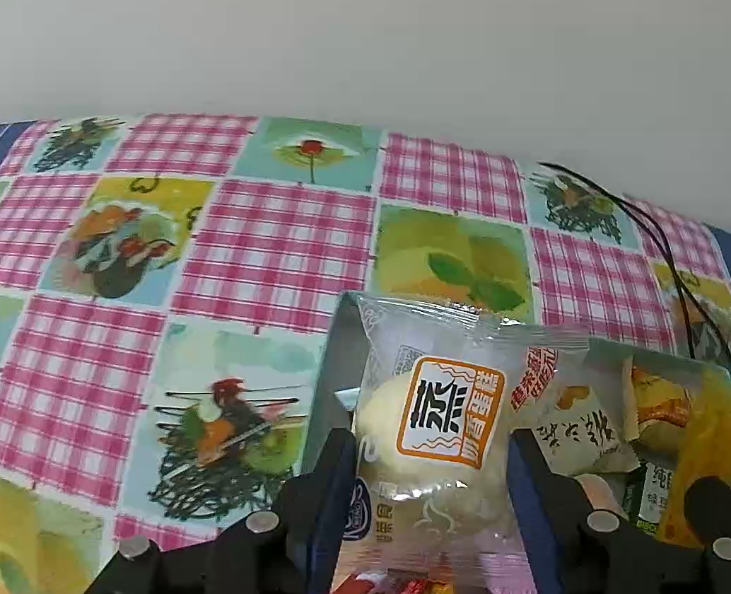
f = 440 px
The spot at pixel column 380, row 473 or the spot at pixel column 423, row 136, which one's closer? The spot at pixel column 380, row 473.
What distance separates the teal snack box at pixel column 317, row 411 from the camera? 20.5 cm.
I want to know how far the spot at pixel column 304, row 363 is from the camera. 24.6 cm.
